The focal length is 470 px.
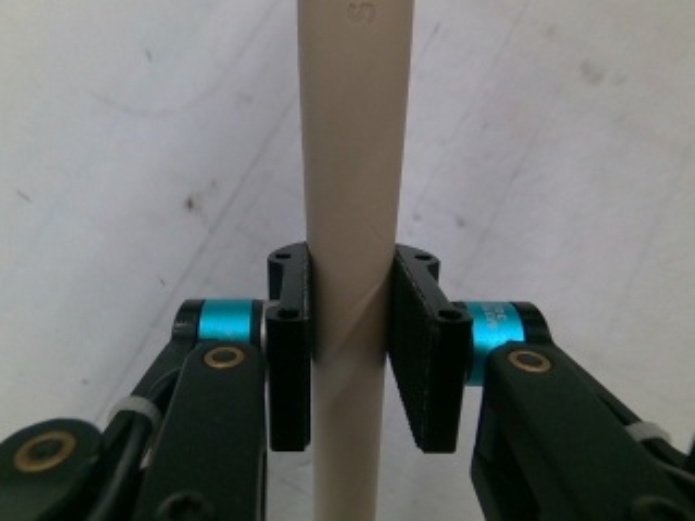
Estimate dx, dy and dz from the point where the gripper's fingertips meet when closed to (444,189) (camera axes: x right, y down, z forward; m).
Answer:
(0.032, -0.030, 0.046)

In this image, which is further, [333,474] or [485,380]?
[333,474]

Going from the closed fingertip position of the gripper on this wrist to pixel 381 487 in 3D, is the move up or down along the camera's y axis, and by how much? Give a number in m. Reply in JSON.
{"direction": "down", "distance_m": 0.060}

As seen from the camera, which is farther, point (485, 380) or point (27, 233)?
point (27, 233)

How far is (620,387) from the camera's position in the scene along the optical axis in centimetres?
15.0

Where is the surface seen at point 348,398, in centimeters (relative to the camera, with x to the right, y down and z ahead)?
(0.0, 2.8, 9.6)

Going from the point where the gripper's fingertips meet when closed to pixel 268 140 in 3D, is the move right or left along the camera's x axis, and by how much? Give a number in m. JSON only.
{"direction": "left", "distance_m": 0.027}

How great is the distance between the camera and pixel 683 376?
0.500ft

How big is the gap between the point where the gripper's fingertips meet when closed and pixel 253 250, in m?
0.048

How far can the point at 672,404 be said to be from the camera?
15.0cm

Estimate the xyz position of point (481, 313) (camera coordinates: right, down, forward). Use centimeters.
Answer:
(2.2, 0.9, 8.0)

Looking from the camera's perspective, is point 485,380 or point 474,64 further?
point 474,64

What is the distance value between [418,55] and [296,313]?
12.9cm

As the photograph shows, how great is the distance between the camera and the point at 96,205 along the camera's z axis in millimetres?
148

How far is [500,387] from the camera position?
6.6 cm

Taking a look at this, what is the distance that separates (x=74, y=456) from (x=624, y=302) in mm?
158

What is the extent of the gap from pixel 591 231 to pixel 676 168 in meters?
0.038

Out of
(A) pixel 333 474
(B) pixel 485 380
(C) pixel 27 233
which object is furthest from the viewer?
(C) pixel 27 233

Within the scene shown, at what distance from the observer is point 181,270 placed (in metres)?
0.146

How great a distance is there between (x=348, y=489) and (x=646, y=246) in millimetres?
124

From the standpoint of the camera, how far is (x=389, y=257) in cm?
8.7

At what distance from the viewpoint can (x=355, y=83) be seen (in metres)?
0.074

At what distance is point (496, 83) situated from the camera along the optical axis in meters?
0.169

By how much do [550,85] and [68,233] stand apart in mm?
172

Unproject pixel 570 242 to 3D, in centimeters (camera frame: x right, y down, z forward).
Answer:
(7.1, -0.6, 15.9)

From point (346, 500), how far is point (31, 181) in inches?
5.52

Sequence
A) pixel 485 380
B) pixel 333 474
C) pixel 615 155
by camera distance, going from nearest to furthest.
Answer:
pixel 485 380 < pixel 333 474 < pixel 615 155
